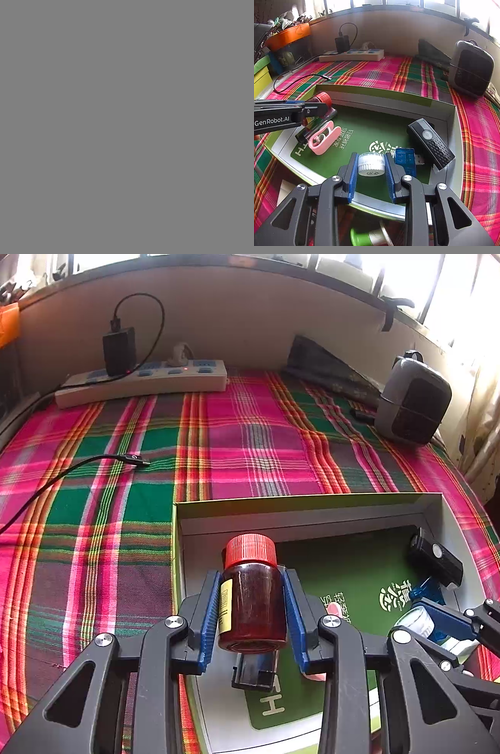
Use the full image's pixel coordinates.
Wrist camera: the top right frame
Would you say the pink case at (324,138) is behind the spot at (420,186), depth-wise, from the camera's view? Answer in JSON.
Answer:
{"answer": true}
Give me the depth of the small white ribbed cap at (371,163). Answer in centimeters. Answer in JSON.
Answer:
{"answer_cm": 10.4}
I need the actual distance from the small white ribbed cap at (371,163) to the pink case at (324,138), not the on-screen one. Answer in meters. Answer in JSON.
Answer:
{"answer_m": 0.067}
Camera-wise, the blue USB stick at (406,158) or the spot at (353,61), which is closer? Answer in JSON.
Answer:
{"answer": "blue USB stick at (406,158)"}
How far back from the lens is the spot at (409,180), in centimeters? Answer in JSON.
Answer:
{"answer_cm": 7.4}
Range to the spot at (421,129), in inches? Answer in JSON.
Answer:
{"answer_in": 5.2}
